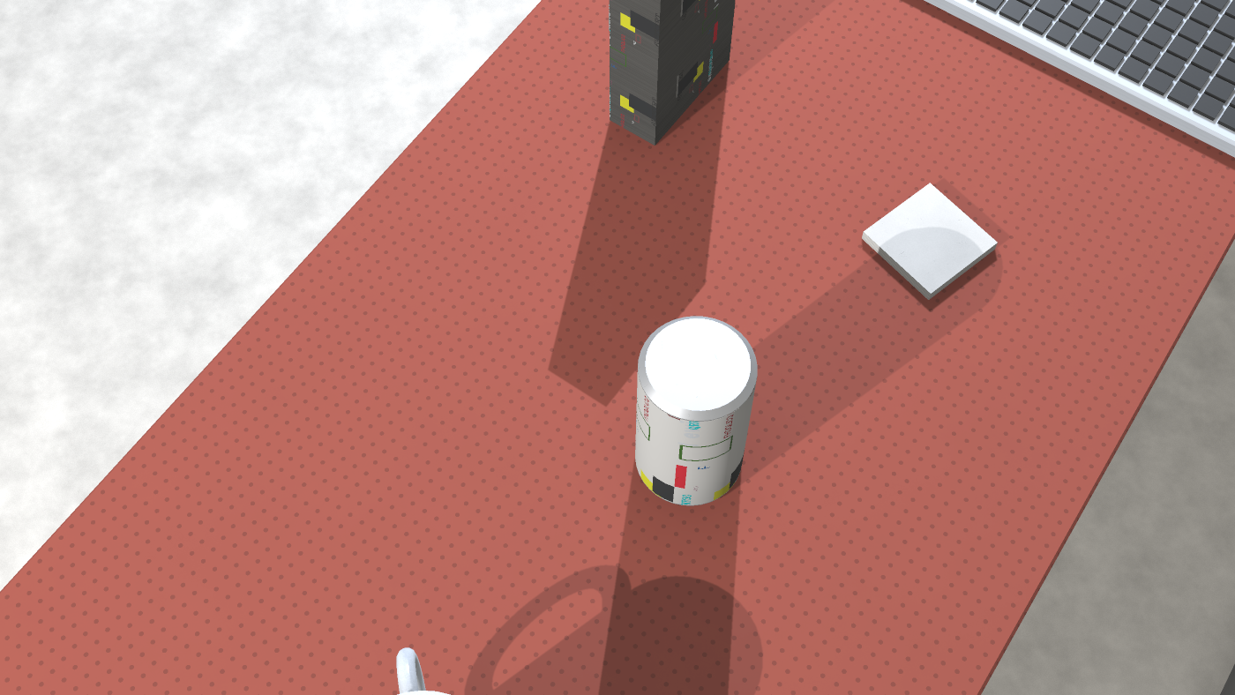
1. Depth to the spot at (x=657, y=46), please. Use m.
Around 0.965 m.
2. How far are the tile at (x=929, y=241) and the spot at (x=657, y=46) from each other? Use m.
Around 0.223 m.
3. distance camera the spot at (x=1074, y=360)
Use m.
Around 0.972 m.
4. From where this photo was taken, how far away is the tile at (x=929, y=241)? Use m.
Around 1.007 m.
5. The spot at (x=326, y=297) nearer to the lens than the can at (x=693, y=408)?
No.
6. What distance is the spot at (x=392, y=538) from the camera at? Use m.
Around 0.910 m.
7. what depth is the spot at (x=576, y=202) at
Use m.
Around 1.032 m.
